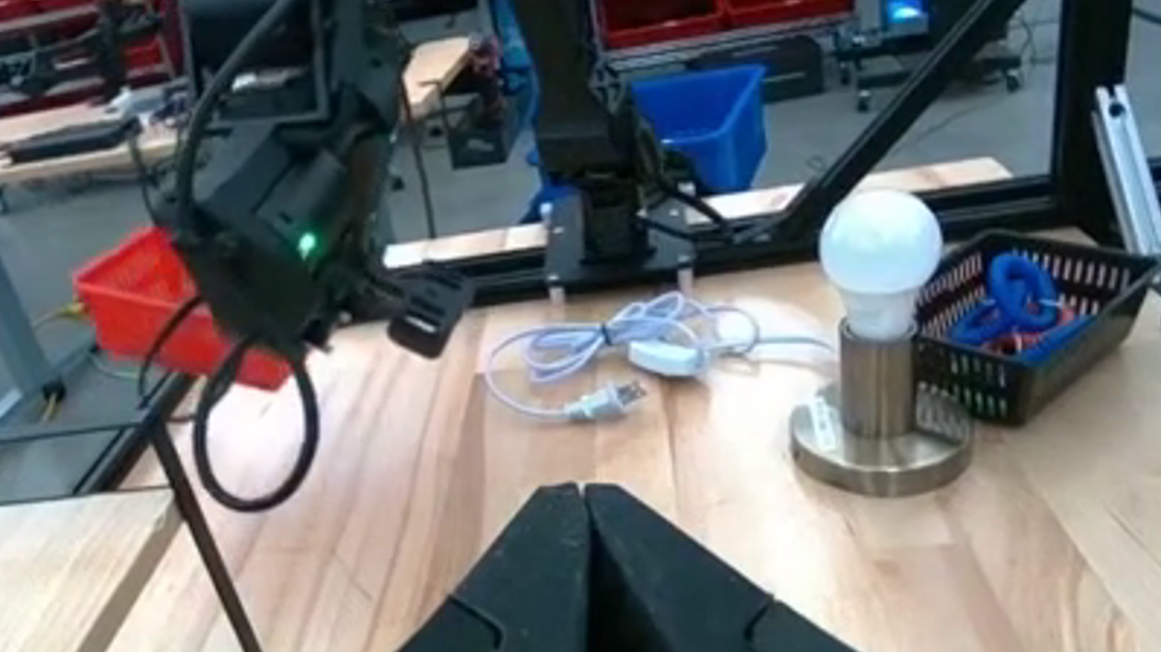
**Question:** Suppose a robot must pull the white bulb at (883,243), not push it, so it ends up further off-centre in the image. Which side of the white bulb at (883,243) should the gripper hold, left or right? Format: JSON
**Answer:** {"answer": "right"}

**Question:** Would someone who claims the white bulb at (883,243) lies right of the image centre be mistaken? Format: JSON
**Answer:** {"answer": "no"}

